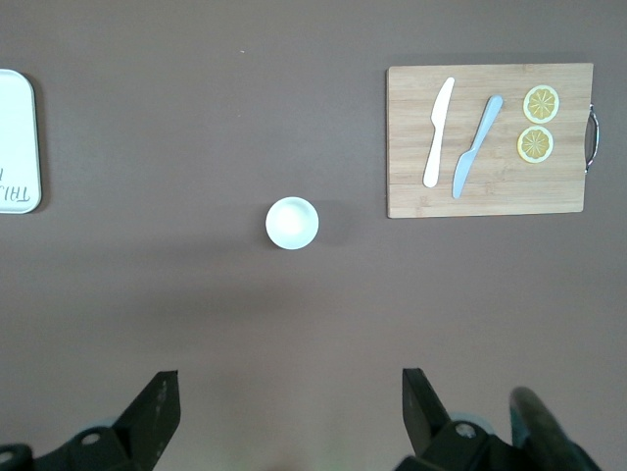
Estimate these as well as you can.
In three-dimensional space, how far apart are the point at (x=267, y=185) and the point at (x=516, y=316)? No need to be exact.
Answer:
I'd say 49 centimeters.
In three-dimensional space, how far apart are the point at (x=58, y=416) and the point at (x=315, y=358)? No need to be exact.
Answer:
I'd say 47 centimeters.
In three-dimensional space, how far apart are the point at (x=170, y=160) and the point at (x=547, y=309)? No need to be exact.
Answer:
I'd say 69 centimeters.
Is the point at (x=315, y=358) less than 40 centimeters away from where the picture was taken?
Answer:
No.
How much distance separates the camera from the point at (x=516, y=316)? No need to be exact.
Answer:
It's about 66 centimeters away.
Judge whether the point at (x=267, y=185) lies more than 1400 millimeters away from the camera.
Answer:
No.
